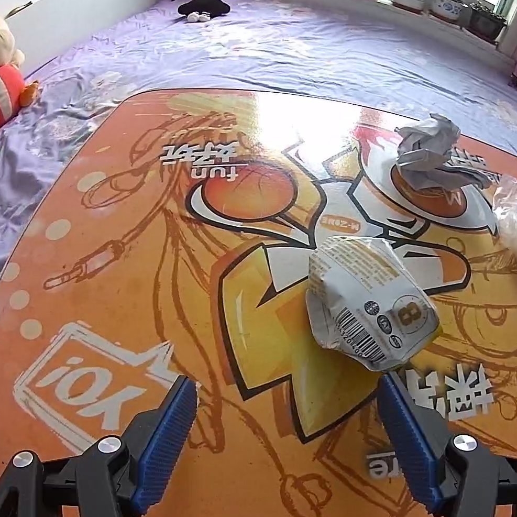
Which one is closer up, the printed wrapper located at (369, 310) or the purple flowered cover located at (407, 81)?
The printed wrapper
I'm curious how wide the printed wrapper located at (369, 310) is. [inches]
About 2.0 inches
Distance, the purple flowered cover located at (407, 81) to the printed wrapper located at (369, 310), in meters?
About 1.077 meters
